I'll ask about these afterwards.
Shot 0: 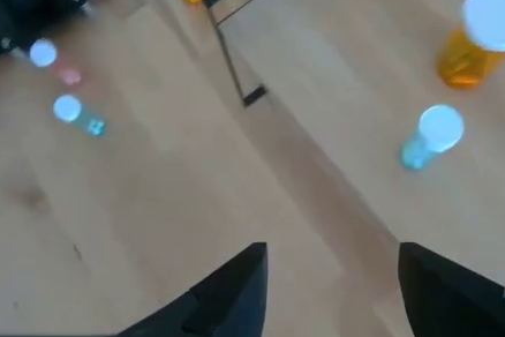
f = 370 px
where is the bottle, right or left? Right.
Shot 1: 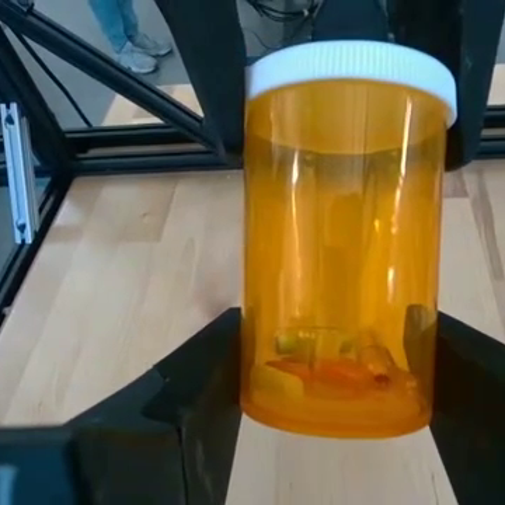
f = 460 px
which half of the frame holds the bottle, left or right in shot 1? Right.
